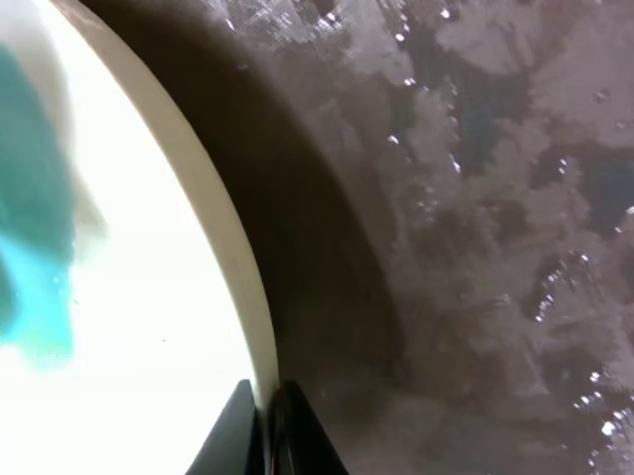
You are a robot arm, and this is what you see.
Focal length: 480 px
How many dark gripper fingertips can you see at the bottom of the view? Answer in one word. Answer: Two
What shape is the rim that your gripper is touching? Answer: a smooth curve
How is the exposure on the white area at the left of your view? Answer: overexposed, washed out
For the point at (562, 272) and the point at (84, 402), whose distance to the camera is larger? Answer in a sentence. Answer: In terms of distance to the camera, between the point at (562, 272) and the point at (84, 402) the larger belongs to the point at (84, 402).
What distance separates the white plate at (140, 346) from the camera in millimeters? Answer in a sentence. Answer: The white plate at (140, 346) is at a depth of 123 millimetres.
